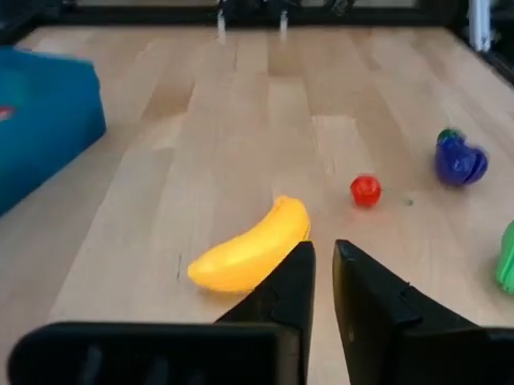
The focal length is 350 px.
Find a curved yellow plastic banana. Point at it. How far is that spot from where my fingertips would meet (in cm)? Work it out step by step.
Where the fingertips would meet: pixel (324, 256), depth ≈ 11.0 cm
Curved yellow plastic banana: pixel (236, 265), depth ≈ 21.1 cm
Ahead = object depth - fingertip depth = 21.1 - 11.0 = 10.1 cm
Right of the fingertips ≈ -4.4 cm
Down from the fingertips ≈ 2.4 cm
Distance = √(ahead² + right² + down²) = √(10.1² + (-4.4)² + 2.4²) = 11.3 cm
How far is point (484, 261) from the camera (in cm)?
25.0
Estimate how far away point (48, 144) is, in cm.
29.3
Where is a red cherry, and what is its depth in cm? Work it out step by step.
Position in the image: (366, 188)
Edge pixels: (365, 175), (365, 206)
Size in the image = 206 - 175 = 31 px
Physical size ≈ 2.5 cm
Distance from the camera = focal length · physical size / size in the image = 350 · 2.5 / 31 = 28.2 cm
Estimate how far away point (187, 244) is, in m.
0.25
